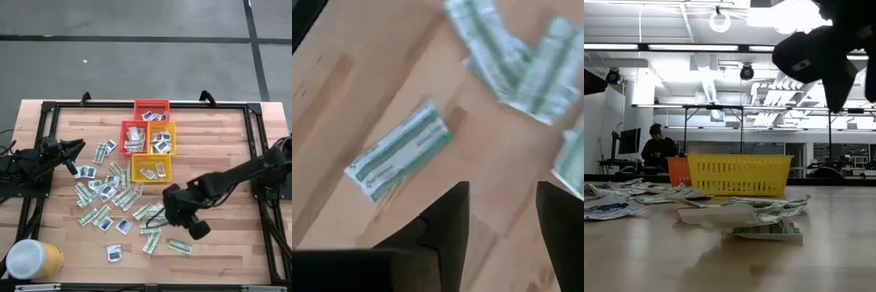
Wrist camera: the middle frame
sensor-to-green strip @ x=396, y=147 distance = 8.4 in
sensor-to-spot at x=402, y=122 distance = 8.4 in
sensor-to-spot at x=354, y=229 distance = 8.4 in
